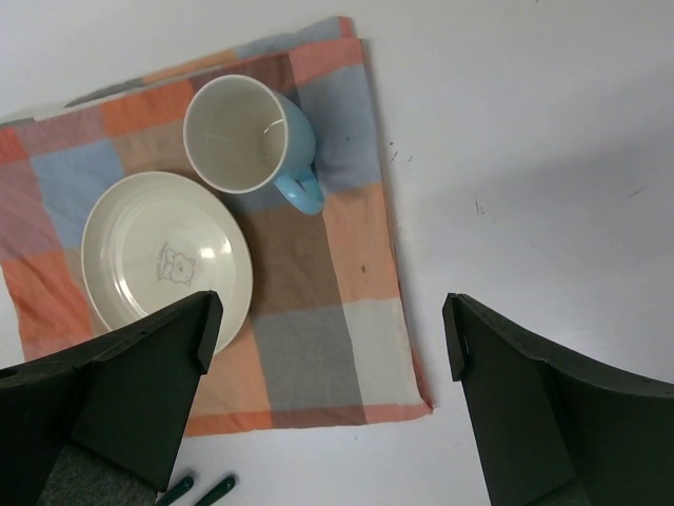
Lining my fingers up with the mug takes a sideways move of 83 millimeters to the left.
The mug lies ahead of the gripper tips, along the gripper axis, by 230 millimeters.
